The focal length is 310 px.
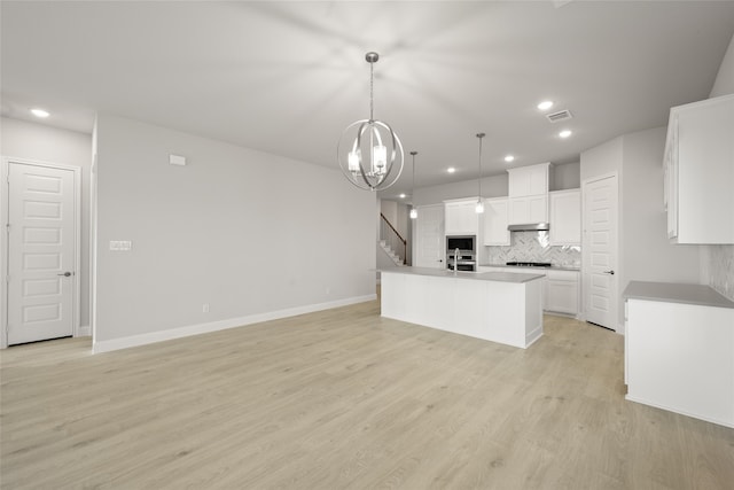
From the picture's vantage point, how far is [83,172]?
4.81 metres

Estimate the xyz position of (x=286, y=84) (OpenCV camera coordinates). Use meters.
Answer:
(-0.87, -1.73, 3.29)

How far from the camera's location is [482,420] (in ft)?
7.93

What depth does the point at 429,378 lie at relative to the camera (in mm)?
3186

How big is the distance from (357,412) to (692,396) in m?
2.74

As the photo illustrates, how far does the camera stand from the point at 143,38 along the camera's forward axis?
2.58 meters

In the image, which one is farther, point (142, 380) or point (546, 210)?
point (546, 210)

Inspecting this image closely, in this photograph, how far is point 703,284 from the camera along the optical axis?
13.1ft

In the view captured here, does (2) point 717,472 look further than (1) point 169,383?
No

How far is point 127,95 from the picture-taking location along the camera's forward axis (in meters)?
3.56

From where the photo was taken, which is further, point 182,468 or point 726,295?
point 726,295

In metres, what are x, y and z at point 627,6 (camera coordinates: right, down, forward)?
(1.86, -1.70, 2.18)

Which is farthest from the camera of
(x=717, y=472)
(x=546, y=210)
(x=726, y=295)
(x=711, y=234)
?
(x=546, y=210)

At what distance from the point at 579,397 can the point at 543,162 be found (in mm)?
4998

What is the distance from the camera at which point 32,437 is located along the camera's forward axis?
2234 mm

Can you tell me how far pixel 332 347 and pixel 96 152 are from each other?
4042 millimetres

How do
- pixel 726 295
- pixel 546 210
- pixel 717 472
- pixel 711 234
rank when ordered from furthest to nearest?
pixel 546 210 → pixel 726 295 → pixel 711 234 → pixel 717 472

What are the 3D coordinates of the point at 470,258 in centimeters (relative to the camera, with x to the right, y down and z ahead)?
(253, 34, 745)

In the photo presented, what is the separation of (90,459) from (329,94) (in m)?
3.73

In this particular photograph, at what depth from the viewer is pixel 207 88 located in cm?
341

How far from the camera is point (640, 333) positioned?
271 centimetres

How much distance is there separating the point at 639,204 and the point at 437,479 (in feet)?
16.5

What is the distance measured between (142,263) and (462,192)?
7.15 meters
